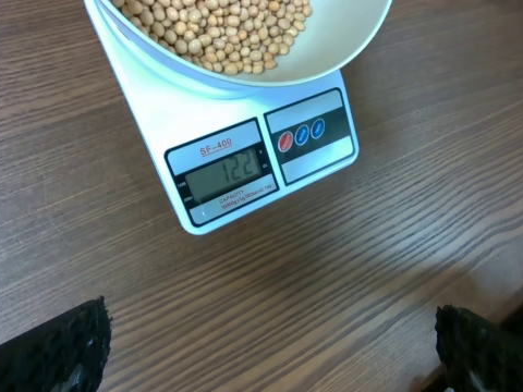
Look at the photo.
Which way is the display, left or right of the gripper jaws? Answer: left
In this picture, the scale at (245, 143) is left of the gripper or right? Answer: left
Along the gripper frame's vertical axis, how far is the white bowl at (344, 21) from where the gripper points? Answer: 7.4 cm up
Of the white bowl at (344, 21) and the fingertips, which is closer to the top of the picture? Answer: the white bowl at (344, 21)
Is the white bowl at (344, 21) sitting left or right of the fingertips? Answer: right
